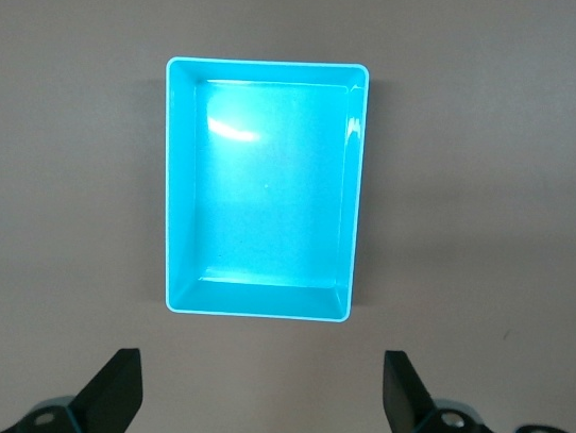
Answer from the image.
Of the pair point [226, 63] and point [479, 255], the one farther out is point [479, 255].
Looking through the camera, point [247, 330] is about 26 inches away.
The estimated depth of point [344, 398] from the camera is 26 inches.
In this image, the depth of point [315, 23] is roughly 23 inches.
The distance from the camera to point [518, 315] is 25 inches.
